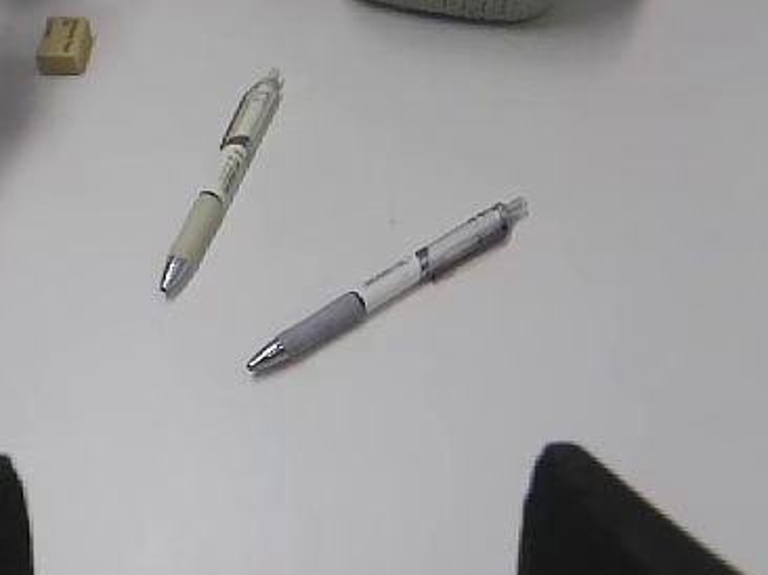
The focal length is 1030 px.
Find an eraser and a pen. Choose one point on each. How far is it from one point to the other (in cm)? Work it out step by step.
Eraser: pixel (68, 38), depth ≈ 51.4 cm
Pen: pixel (487, 227), depth ≈ 43.0 cm
Offset in the image plane ≈ 21.8 cm
Depth offset = 51.4 − 43.0 = 8.4 cm
Total distance = √(offset in the image plane² + depth offset²) = √(21.8² + 8.4²) = 23.4 cm
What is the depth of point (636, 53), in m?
0.507
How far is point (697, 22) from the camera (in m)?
0.520
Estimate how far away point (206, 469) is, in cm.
37.4
